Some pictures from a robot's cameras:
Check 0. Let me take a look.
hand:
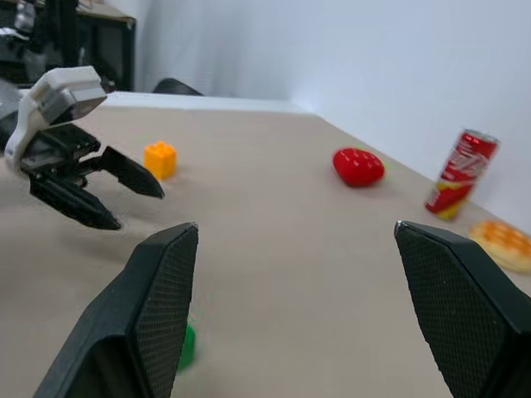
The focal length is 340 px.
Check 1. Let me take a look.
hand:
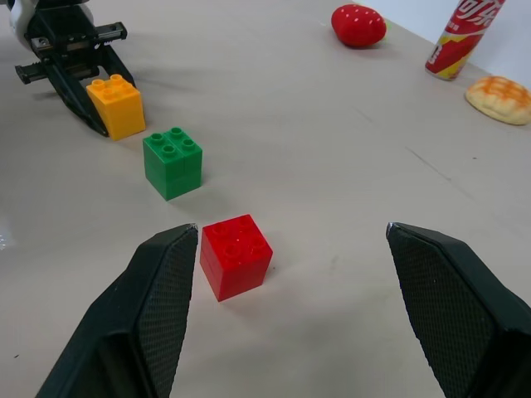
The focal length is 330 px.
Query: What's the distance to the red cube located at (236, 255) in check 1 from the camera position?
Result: 167 millimeters.
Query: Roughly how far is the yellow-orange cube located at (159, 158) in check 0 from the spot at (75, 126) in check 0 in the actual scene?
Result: 131 millimeters.
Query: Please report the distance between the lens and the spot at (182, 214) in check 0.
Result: 399 millimeters.
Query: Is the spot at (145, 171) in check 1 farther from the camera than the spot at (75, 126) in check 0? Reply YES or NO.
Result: NO.
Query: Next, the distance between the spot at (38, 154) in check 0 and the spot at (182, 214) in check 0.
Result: 159 millimeters.
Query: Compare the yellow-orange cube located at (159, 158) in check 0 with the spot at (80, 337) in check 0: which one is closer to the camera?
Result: The spot at (80, 337) in check 0.
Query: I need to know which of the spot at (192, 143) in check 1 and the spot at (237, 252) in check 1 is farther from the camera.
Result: The spot at (192, 143) in check 1.
